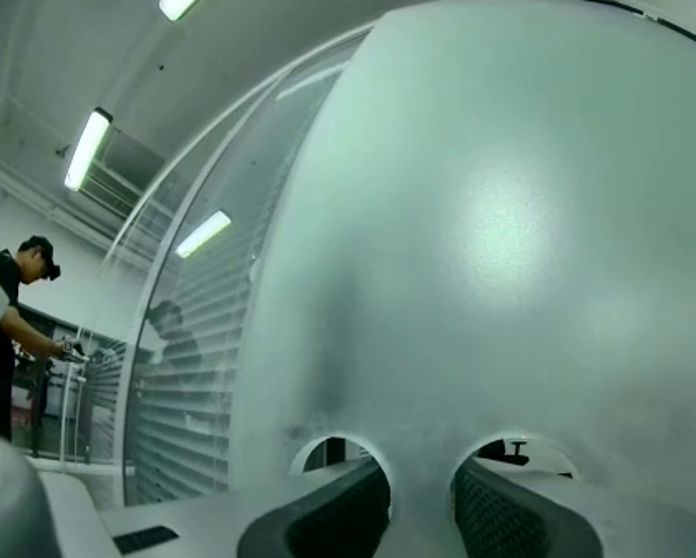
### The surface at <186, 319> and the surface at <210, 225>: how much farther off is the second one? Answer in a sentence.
The surface at <210, 225> sits 4.2 inches further back.

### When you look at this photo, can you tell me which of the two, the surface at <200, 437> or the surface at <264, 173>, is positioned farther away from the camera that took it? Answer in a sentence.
The surface at <264, 173> is further away.

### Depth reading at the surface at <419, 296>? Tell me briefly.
5.3 inches from the camera.

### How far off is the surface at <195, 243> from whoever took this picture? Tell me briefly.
Looks like 17.3 inches.

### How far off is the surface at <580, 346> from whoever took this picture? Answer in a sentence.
The camera is 3.4 inches from the surface at <580, 346>.

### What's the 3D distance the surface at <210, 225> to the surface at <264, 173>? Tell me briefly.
Close to 5.0 inches.

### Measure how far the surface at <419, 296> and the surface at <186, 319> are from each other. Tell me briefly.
Just about 13.0 inches.

